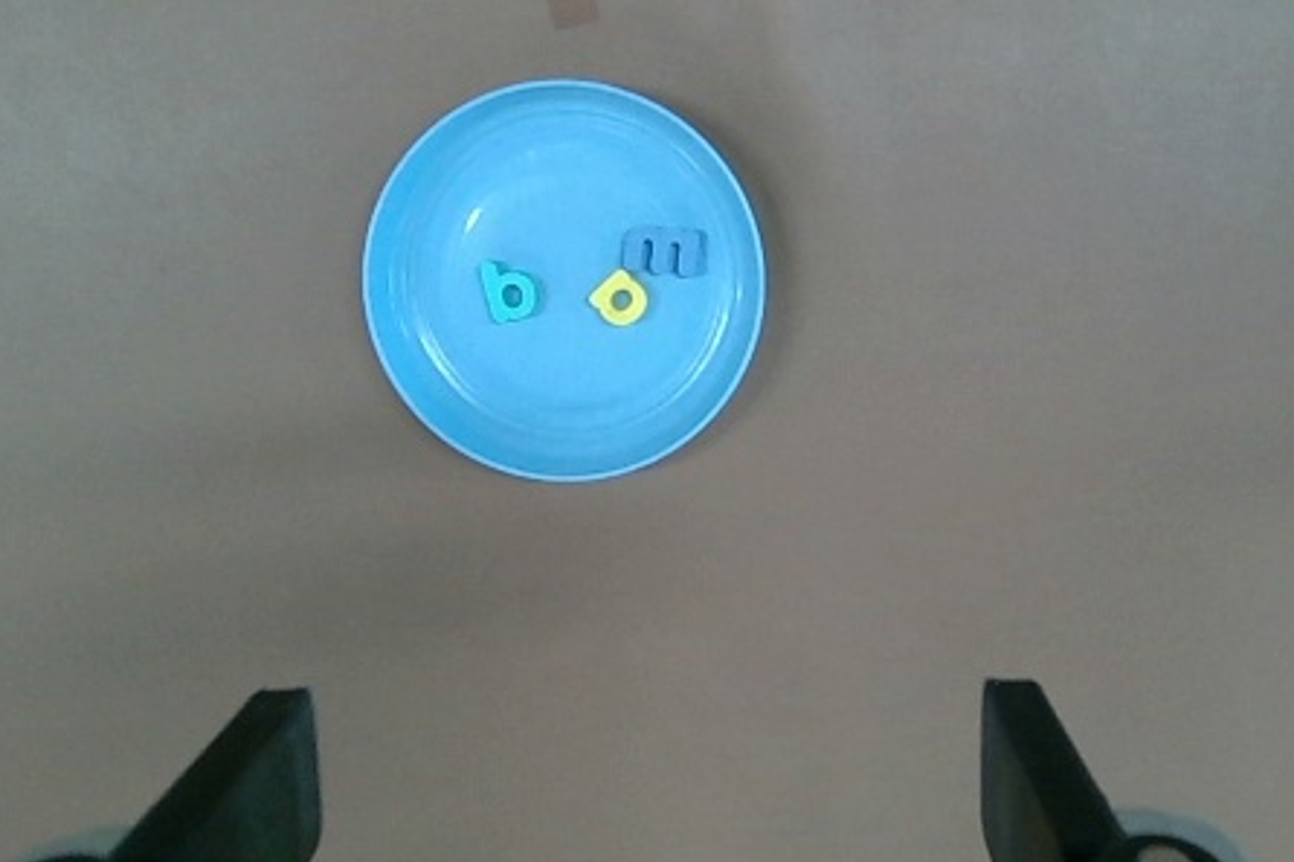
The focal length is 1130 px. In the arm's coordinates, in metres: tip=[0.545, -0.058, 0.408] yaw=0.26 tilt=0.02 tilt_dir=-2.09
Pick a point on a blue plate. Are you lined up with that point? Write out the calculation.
Blue plate: pixel (442, 193)
Where the gripper would land: (719, 319)
Error right in the picture ≈ -0.137 m
Error up in the picture ≈ 0.066 m
Picture right, in the arm's axes = (cos(yaw), sin(yaw)) = (cos(0.26), sin(0.26)) = (0.966, 0.257)
Picture up, in the arm's axes = (-sin(yaw), cos(yaw)) = (-0.257, 0.966)
Move = error right · picture right + error up · picture up = -0.137 · (0.966, 0.257) + 0.066 · (-0.257, 0.966) = (-0.149, 0.029) m
Goal = tip + move = (0.545, -0.058) + (-0.149, 0.029) = (0.396, -0.029) m
Distance to move = √((-0.149)² + 0.029²) = 0.152 m
Lined up (within 0.02 m)? 0.152 ≥ 0.02, so no
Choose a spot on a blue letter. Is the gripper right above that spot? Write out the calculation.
Blue letter: pixel (662, 253)
Where the gripper would land: (719, 319)
Error right in the picture ≈ -0.027 m
Error up in the picture ≈ 0.033 m
Picture right, in the arm's axes = (cos(yaw), sin(yaw)) = (cos(0.26), sin(0.26)) = (0.966, 0.257)
Picture up, in the arm's axes = (-sin(yaw), cos(yaw)) = (-0.257, 0.966)
Move = error right · picture right + error up · picture up = -0.027 · (0.966, 0.257) + 0.033 · (-0.257, 0.966) = (-0.035, 0.025) m
Goal = tip + move = (0.545, -0.058) + (-0.035, 0.025) = (0.510, -0.033) m
Distance to move = √((-0.035)² + 0.025²) = 0.043 m
Lined up (within 0.02 m)? 0.043 ≥ 0.02, so no
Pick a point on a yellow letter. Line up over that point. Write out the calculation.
Yellow letter: pixel (625, 300)
Where the gripper would land: (719, 319)
Error right in the picture ≈ -0.047 m
Error up in the picture ≈ 0.010 m
Picture right, in the arm's axes = (cos(yaw), sin(yaw)) = (cos(0.26), sin(0.26)) = (0.966, 0.257)
Picture up, in the arm's axes = (-sin(yaw), cos(yaw)) = (-0.257, 0.966)
Move = error right · picture right + error up · picture up = -0.047 · (0.966, 0.257) + 0.010 · (-0.257, 0.966) = (-0.048, -0.002) m
Goal = tip + move = (0.545, -0.058) + (-0.048, -0.002) = (0.497, -0.060) m
Distance to move = √((-0.048)² + (-0.002)²) = 0.048 m
Lined up to begin with (within 0.02 m)? 0.048 ≥ 0.02, so no
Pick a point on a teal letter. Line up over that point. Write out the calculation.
Teal letter: pixel (509, 294)
Where the gripper would land: (719, 319)
Error right in the picture ≈ -0.106 m
Error up in the picture ≈ 0.015 m
Picture right, in the arm's axes = (cos(yaw), sin(yaw)) = (cos(0.26), sin(0.26)) = (0.966, 0.257)
Picture up, in the arm's axes = (-sin(yaw), cos(yaw)) = (-0.257, 0.966)
Move = error right · picture right + error up · picture up = -0.106 · (0.966, 0.257) + 0.015 · (-0.257, 0.966) = (-0.106, -0.013) m
Goal = tip + move = (0.545, -0.058) + (-0.106, -0.013) = (0.439, -0.071) m
Distance to move = √((-0.106)² + (-0.013)²) = 0.107 m
Lined up to begin with (within 0.02 m)? 0.107 ≥ 0.02, so no
